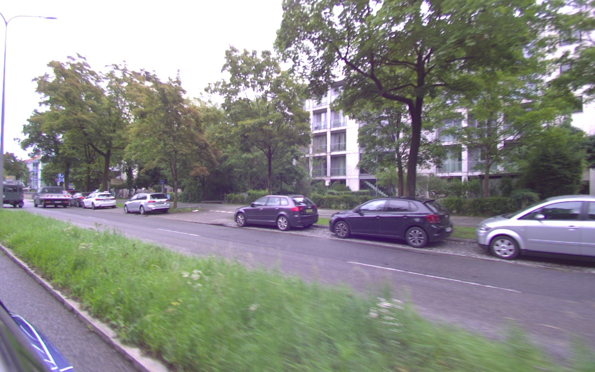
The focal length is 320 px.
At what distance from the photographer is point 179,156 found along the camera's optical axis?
72.3ft

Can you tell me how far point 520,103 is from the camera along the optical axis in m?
16.2

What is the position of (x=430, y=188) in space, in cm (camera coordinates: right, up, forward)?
(1103, -21, 2655)

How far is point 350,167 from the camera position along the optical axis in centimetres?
3948

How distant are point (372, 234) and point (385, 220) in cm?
67

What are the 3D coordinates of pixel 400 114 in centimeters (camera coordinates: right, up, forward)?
(684, 461, 2107)

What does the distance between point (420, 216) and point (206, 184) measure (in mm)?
29510

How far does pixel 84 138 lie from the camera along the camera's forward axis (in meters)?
32.4

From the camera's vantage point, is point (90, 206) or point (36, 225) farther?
point (90, 206)

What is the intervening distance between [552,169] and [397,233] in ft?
41.4

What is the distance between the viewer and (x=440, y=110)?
17.6m

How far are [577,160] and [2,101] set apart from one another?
28.2 m

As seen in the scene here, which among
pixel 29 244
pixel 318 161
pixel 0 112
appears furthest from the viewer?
pixel 318 161

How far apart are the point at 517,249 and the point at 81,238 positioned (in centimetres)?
1029

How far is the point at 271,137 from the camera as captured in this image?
53.1ft

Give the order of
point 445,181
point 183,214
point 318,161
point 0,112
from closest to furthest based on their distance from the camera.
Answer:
1. point 0,112
2. point 183,214
3. point 445,181
4. point 318,161

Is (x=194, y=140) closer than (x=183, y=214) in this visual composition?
No

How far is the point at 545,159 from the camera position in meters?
16.7

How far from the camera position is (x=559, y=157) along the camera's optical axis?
1656cm

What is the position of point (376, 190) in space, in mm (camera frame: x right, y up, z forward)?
(9283, -472, 37539)

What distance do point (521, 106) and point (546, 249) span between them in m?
10.4

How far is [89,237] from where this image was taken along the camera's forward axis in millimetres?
7205

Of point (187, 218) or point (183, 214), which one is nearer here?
point (187, 218)
